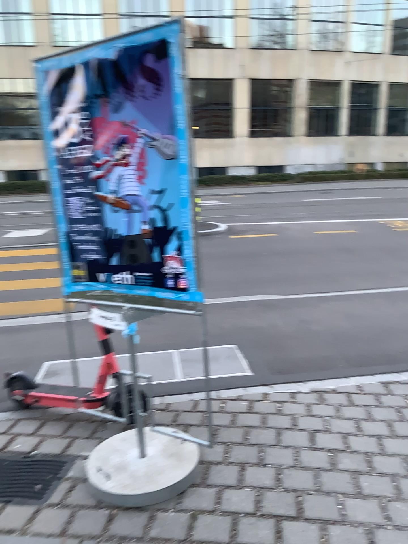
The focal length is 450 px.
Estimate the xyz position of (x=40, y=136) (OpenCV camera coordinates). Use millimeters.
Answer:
(-880, -703, 2439)

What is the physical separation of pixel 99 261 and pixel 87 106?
78 cm

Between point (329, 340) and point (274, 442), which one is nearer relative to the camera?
point (274, 442)

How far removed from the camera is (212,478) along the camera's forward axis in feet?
7.84

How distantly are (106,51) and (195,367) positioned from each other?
264cm

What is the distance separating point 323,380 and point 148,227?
215cm

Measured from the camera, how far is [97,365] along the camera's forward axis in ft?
13.1

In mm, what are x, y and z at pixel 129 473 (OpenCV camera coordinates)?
(-386, 1092, 2369)

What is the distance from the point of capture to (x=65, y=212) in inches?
95.0

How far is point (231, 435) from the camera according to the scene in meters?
2.80

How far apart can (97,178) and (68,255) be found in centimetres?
48

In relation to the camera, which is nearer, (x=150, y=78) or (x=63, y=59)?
(x=150, y=78)

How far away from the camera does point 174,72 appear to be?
1.94 meters

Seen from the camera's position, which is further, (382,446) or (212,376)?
(212,376)

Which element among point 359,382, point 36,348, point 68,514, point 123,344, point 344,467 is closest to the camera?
point 68,514

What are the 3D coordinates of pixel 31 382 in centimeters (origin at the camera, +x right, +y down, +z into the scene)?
(-132, 90, 347)

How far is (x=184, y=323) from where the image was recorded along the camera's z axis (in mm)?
4633

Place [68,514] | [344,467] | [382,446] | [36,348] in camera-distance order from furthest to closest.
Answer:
1. [36,348]
2. [382,446]
3. [344,467]
4. [68,514]

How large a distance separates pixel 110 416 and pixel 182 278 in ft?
4.68

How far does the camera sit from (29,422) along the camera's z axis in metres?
3.10

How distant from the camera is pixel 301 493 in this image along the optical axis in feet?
7.40

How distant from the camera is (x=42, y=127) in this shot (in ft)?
7.85

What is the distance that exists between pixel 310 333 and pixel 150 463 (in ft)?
8.30
